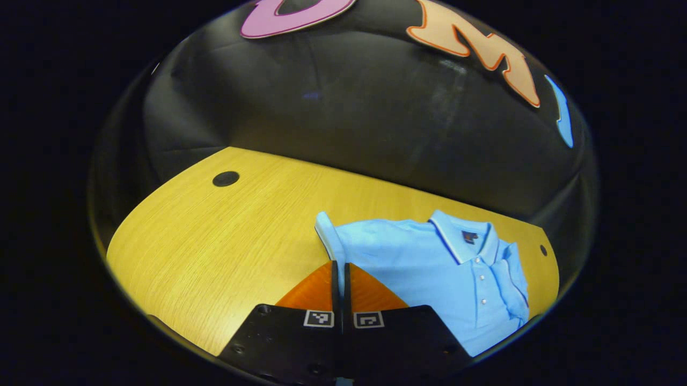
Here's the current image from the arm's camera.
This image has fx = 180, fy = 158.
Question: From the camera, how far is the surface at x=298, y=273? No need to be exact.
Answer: It's roughly 0.15 metres from the lens.

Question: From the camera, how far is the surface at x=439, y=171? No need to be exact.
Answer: It's roughly 0.29 metres from the lens.

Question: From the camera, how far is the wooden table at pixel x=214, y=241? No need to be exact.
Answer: It's roughly 0.15 metres from the lens.

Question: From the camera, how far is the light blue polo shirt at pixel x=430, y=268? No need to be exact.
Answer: It's roughly 0.18 metres from the lens.

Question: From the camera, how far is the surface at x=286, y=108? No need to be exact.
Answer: It's roughly 0.27 metres from the lens.

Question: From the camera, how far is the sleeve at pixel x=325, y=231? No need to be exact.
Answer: It's roughly 0.17 metres from the lens.

